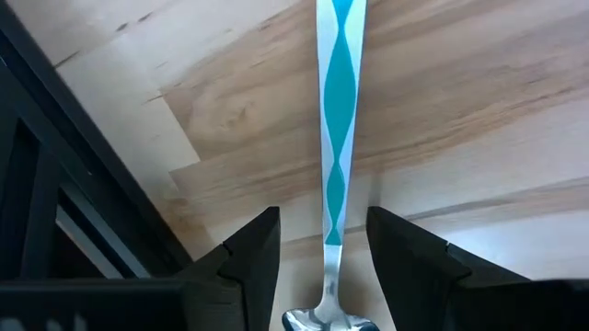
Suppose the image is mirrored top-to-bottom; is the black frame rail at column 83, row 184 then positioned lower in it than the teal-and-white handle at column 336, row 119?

No.

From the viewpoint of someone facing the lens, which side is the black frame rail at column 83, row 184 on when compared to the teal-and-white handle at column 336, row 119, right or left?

Right.

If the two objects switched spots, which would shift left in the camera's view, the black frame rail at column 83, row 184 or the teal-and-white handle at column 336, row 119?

The teal-and-white handle.

